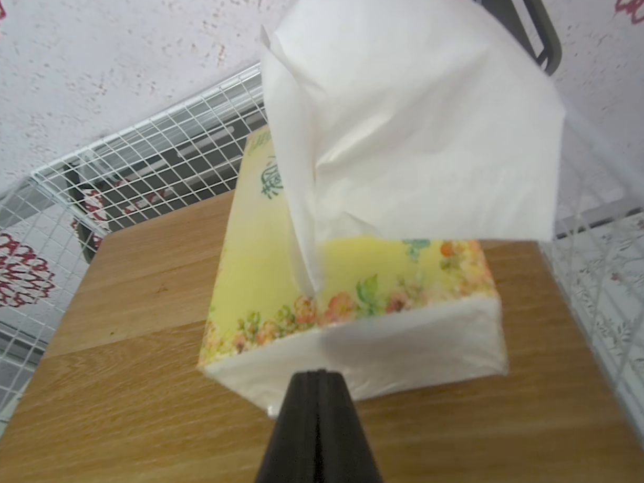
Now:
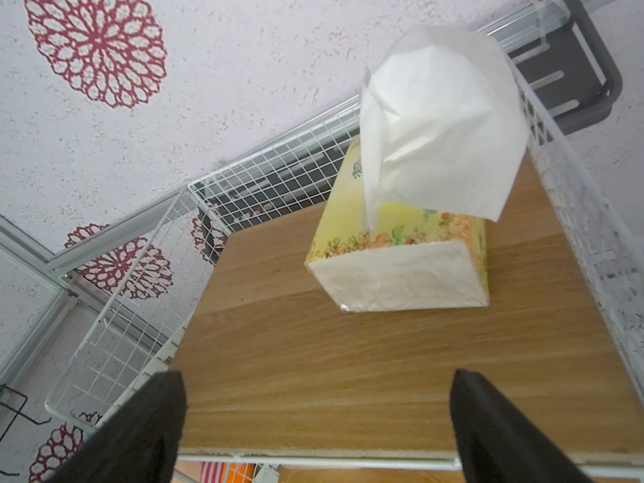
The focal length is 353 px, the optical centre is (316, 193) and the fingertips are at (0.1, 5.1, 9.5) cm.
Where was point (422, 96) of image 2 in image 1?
[360, 54]
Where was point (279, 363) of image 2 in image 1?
[154, 436]
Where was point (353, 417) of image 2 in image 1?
out of view
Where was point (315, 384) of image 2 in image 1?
[205, 478]
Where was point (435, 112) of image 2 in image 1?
[387, 76]
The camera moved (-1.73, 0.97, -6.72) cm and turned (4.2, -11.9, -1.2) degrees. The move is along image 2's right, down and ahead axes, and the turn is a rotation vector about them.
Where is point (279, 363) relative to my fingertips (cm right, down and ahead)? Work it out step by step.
Same point in image 1: (154, 436)
Lens distortion: small
Corrected for the turn = (154, 436) rotated by (-4.2, 11.9, 1.2) degrees = (225, 454)
Parallax in y = 454 - 363 = 91 px
Pixels from centre = 454 - 193 = 261 px
Depth = (focal length * move down - pixels from centre * move ahead) / parallax = (353 * 0.97 - 261 * (-6.72)) / 91 = (342.41 - (-1753.92)) / 91 = 2096.33 / 91 = 23.0 cm
Right of the camera: about -2.4 cm
Down from the camera: about 10.4 cm
From the fingertips = (right, down, depth) - fingertips = (-2.4, 10.4, 23.0) - (0.1, 5.1, 9.5) = (-2.5, 5.3, 13.5) cm
If I closed now, would that point be between the fingertips? no
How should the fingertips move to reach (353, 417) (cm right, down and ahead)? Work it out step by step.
Same point in image 1: out of view, so can't triangulate
Estimated depth: about 18.2 cm
Right of the camera: about 1.9 cm
Down from the camera: about 10.8 cm
From the fingertips = (right, down, depth) - fingertips = (1.9, 10.8, 18.2) - (0.1, 5.1, 9.5) = (1.8, 5.7, 8.7) cm
If I closed now, would that point be between the fingertips? no
